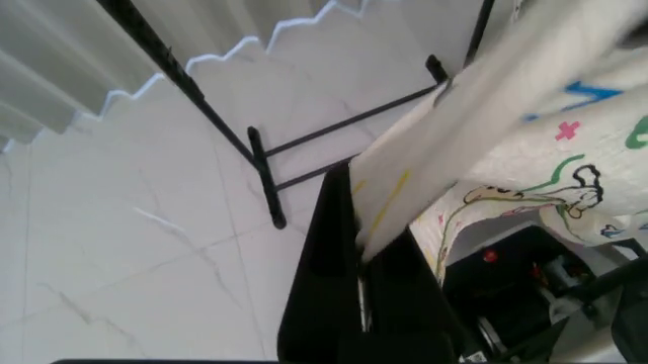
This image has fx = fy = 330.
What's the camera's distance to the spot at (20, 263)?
1185 mm
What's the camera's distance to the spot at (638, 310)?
250 mm
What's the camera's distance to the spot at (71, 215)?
1227 mm
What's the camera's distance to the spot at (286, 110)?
1243 mm
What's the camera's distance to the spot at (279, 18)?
1365 mm
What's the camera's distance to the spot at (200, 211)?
1147 mm
